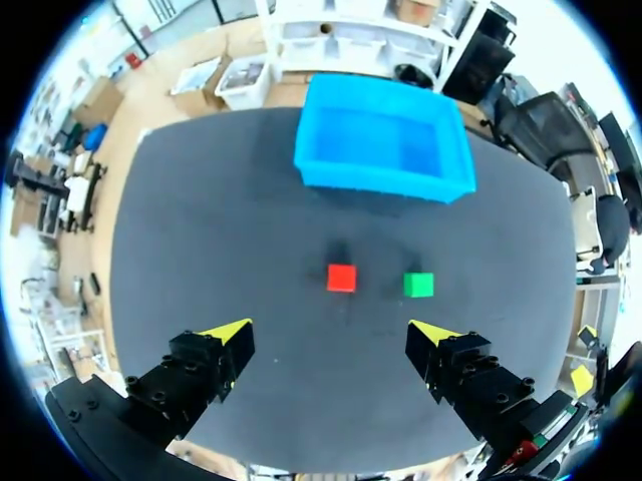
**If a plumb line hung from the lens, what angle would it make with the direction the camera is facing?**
Roughly 8 deg

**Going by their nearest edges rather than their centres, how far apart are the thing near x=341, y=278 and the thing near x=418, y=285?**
Roughly 6.9 centimetres

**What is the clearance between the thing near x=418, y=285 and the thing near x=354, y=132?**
Roughly 10.1 centimetres

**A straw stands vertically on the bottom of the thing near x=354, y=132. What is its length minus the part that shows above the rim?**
Roughly 6.9 centimetres

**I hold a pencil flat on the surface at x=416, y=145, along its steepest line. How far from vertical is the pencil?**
Roughly 88 deg

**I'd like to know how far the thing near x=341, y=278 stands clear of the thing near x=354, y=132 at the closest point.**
Roughly 9.8 centimetres

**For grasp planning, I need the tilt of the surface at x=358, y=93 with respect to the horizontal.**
Roughly 86 deg

